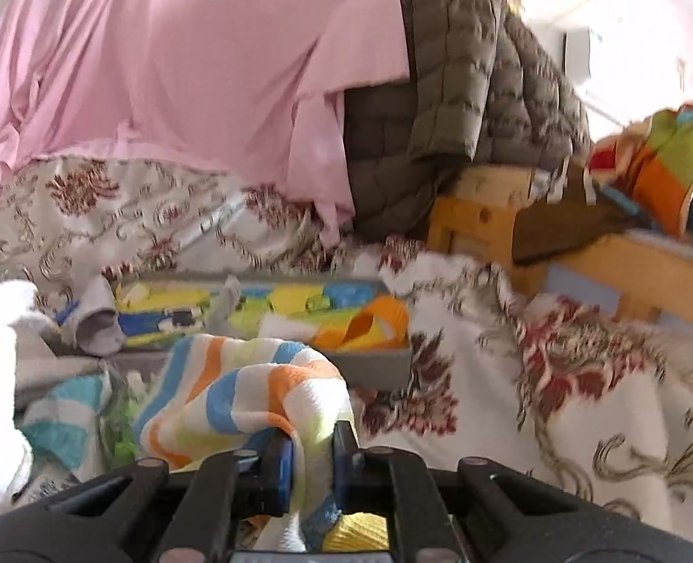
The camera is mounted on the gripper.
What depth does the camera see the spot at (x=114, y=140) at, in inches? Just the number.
32.4
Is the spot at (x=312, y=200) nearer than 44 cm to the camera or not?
No
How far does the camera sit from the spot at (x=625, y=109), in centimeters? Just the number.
143.0
